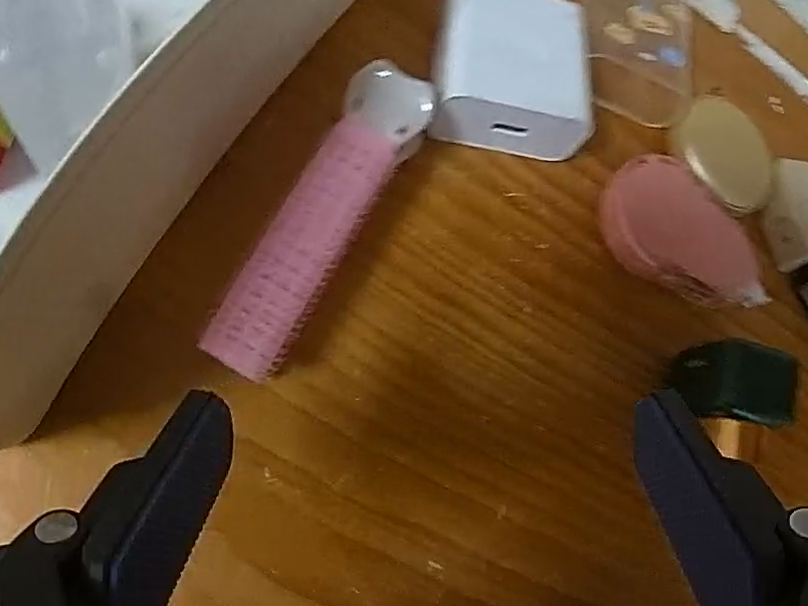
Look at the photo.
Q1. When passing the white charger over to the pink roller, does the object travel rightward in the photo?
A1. no

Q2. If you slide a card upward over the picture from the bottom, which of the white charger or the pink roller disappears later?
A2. the white charger

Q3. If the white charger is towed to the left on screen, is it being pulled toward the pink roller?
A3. yes

